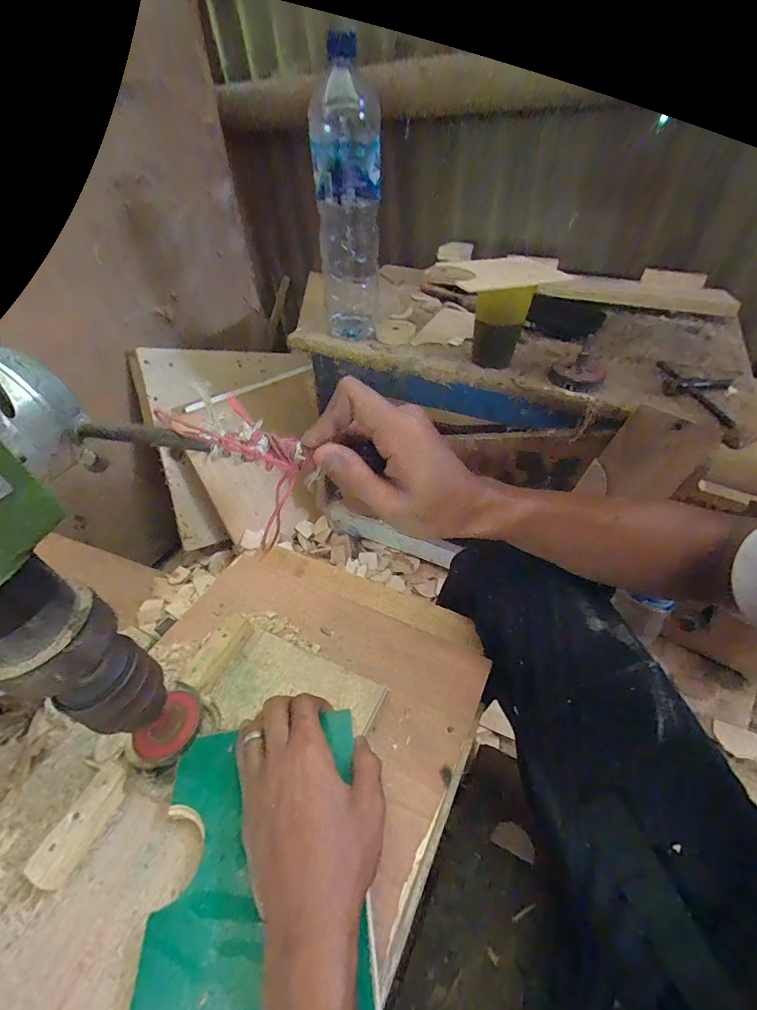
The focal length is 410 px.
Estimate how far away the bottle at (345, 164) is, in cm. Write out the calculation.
Edges: (345, 27), (343, 339)
Real size ≈ 43.6 cm
Size in the image = √((345 − 343)² + (339 − 27)²) = 312 px
Distance from the camera = focal length × real size / size in the image = 410 × 43.6 / 312 = 57.3 cm
